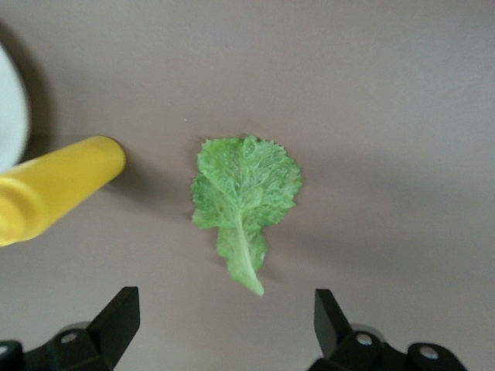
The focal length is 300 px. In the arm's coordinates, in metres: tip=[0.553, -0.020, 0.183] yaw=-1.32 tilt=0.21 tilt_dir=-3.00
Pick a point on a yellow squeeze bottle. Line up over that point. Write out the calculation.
Yellow squeeze bottle: pixel (42, 188)
Going straight down, the gripper lands at: (241, 195)
Error right in the picture: about -0.131 m
Error up in the picture: about 0.045 m
Picture right, in the arm's axes = (cos(yaw), sin(yaw)) = (cos(-1.32), sin(-1.32)) = (0.248, -0.969)
Picture up, in the arm's axes = (-sin(yaw), cos(yaw)) = (0.969, 0.248)
Move = error right * picture right + error up * picture up = -0.131 * (0.248, -0.969) + 0.045 * (0.969, 0.248) = (0.011, 0.138) m
New position = tip + move = (0.553, -0.020) + (0.011, 0.138) = (0.564, 0.118) m
Distance to move = sqrt(0.011^2 + 0.138^2) = 0.138 m
Lined up before the move (within 0.02 m)? 0.138 >= 0.02, so no
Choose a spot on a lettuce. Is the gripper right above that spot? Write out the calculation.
Lettuce: pixel (246, 185)
Going straight down, the gripper lands at: (241, 195)
Error right in the picture: about 0.005 m
Error up in the picture: about 0.011 m
Picture right, in the arm's axes = (cos(yaw), sin(yaw)) = (cos(-1.32), sin(-1.32)) = (0.248, -0.969)
Picture up, in the arm's axes = (-sin(yaw), cos(yaw)) = (0.969, 0.248)
Move = error right * picture right + error up * picture up = 0.005 * (0.248, -0.969) + 0.011 * (0.969, 0.248) = (0.012, -0.002) m
New position = tip + move = (0.553, -0.020) + (0.012, -0.002) = (0.565, -0.022) m
Distance to move = sqrt(0.012^2 + (-0.002)^2) = 0.012 m
Lined up (within 0.02 m)? 0.012 < 0.02, so yes
